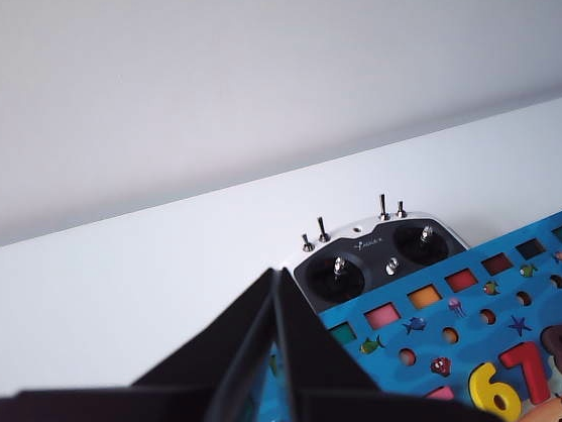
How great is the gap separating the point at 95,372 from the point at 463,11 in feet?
1.93

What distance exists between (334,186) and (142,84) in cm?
25.5

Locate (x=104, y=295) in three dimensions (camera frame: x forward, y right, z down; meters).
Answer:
(0.442, -0.167, 0.080)

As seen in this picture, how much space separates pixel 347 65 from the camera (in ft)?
1.82

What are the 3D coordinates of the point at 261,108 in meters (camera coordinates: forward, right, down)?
(0.532, -0.022, -0.119)

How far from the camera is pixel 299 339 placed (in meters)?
0.08

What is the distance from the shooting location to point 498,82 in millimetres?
691

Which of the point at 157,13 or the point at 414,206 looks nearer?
the point at 157,13

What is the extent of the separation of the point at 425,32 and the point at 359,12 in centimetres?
11.2

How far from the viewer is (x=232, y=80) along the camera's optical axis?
1.618 feet

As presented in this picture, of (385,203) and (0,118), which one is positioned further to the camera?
(385,203)

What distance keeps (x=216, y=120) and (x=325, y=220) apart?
0.546ft

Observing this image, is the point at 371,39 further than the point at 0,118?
Yes

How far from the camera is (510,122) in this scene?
0.68 meters

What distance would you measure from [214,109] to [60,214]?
0.640ft

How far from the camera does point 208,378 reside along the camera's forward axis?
0.07 metres

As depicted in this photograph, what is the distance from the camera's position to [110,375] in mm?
377

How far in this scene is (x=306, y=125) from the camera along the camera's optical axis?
1.893 ft

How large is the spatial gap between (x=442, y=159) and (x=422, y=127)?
7.9 centimetres

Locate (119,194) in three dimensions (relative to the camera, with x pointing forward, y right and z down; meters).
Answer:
(0.507, -0.175, -0.018)

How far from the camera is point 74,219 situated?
502 millimetres
